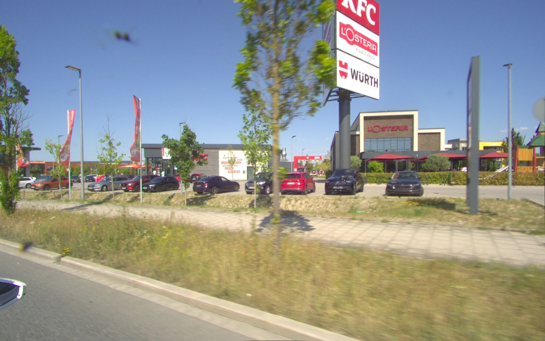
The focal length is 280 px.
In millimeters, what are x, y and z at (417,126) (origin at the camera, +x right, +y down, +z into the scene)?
(20490, -6645, 39459)

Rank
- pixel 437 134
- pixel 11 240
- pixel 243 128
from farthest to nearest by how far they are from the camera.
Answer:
1. pixel 437 134
2. pixel 243 128
3. pixel 11 240

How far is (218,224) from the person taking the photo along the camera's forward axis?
27.0 ft

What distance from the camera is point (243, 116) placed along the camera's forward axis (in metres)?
14.3

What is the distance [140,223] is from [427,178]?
2557 centimetres

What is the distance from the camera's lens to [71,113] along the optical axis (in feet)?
69.9

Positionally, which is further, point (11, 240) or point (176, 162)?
point (176, 162)

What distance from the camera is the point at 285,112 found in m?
4.25

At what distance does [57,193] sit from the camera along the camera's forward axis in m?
29.5

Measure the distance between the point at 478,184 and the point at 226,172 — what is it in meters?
42.6

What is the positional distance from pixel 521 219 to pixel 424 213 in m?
2.33

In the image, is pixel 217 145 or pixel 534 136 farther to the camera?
pixel 217 145

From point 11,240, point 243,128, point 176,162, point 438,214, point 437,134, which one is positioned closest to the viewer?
point 11,240

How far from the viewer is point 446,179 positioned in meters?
25.9

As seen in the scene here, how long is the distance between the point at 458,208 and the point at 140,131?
704 inches

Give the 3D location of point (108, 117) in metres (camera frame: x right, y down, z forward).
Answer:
(-12.18, -4.14, 20.66)

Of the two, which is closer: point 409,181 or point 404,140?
point 409,181

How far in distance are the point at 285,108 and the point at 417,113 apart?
133 ft

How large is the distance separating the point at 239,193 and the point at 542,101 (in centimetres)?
1948

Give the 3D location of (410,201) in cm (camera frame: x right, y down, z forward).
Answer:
(590, 107, 1192)

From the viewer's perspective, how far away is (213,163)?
48461 mm

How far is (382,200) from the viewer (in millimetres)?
14913

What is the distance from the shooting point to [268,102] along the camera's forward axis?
164 inches
